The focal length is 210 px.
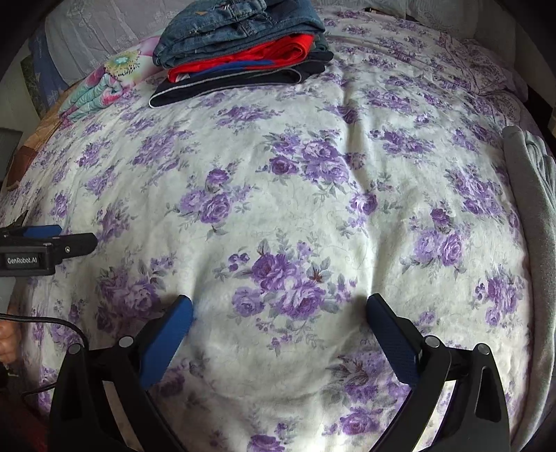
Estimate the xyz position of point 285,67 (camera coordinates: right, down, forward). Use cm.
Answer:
(0.9, -21.7, 21.2)

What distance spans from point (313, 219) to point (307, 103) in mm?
148

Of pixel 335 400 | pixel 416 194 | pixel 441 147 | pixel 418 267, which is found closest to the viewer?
pixel 335 400

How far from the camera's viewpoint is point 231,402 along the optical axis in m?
0.078

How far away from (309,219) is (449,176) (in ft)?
0.449

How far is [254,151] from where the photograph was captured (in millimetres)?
152

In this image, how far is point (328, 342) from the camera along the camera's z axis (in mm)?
92

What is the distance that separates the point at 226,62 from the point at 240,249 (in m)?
0.274

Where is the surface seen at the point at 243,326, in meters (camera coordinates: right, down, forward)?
(-0.017, 0.044, 0.097)

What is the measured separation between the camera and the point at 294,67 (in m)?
0.212

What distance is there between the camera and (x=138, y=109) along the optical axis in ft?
0.823

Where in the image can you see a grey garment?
(532,216)

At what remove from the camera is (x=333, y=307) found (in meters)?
0.100

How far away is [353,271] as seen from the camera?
4.23 inches

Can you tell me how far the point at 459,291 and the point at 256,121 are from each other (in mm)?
208

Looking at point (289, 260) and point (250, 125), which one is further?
point (250, 125)

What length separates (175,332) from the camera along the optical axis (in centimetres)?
8.3

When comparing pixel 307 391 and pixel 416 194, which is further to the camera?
pixel 416 194
